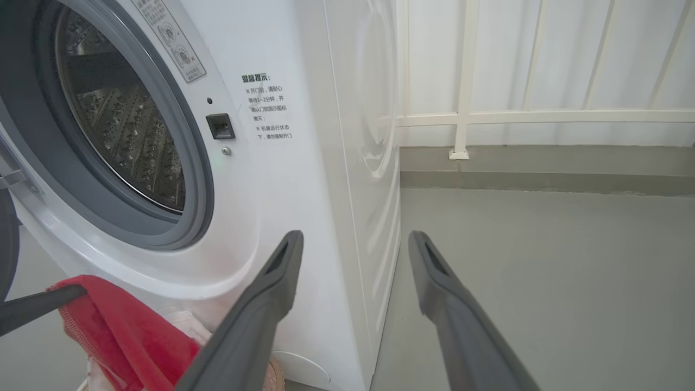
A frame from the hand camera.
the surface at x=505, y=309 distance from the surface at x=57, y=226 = 85.5 centimeters.
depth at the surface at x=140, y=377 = 27.7 centimeters.
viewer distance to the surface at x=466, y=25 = 83.4 centimeters.
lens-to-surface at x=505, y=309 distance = 57.3 centimeters.
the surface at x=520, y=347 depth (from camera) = 49.8 centimeters.
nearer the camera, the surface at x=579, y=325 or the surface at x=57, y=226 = The surface at x=57, y=226.
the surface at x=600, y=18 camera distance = 80.8 centimeters.
